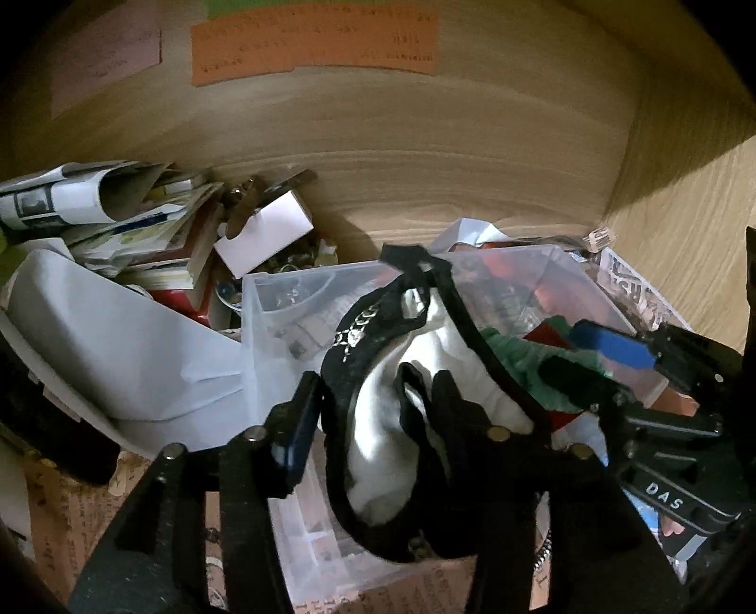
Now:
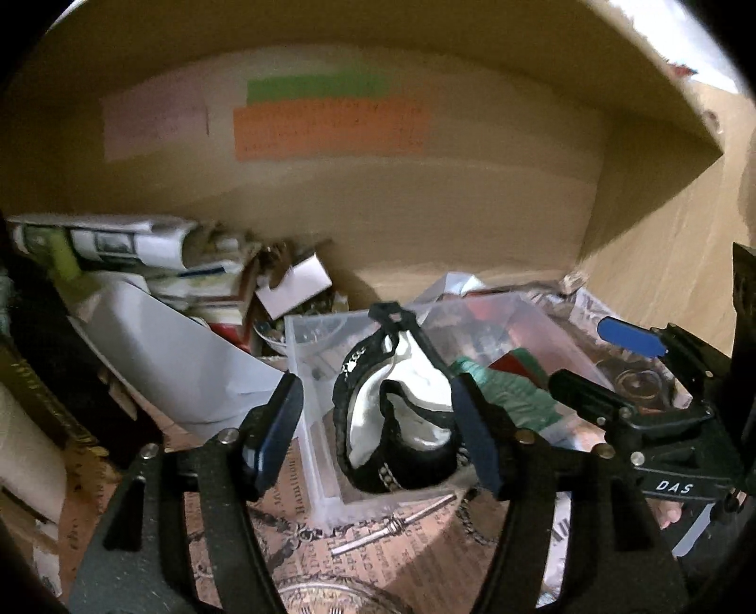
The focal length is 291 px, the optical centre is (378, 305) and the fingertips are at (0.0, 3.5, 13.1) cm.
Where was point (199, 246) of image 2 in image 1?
[142, 192]
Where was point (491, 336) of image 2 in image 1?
[516, 298]
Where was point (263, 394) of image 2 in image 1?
[230, 379]
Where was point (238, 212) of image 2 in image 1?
[197, 149]
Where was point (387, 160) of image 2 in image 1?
[386, 76]
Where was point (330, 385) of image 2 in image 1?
[314, 364]
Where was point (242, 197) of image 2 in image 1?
[201, 129]
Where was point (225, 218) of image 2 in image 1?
[181, 157]
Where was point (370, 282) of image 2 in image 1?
[365, 227]
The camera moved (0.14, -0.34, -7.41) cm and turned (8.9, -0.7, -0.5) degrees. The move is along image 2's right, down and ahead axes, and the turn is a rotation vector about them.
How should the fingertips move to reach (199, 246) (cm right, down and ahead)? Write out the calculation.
Same point in image 1: (142, 192)
Lens distortion: too large to triangulate
Depth by eye: about 23.0 cm
Right of the camera: about -16.7 cm
Down from the camera: about -5.5 cm
Offset = (right, down, depth) - fingertips = (-16.7, -5.5, 23.0) - (0.0, 3.5, 13.1) = (-16.7, -9.0, 9.9) cm
Between the fingers? no
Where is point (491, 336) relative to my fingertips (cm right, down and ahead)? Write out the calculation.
Same point in image 1: (516, 298)
Lens distortion: too large to triangulate
Depth by eye: about 34.0 cm
Right of the camera: about 14.0 cm
Down from the camera: about 3.8 cm
Offset = (right, down, depth) - fingertips = (14.0, 3.8, 34.0) - (0.0, 3.5, 13.1) = (14.0, 0.3, 20.9) cm
Between the fingers? no
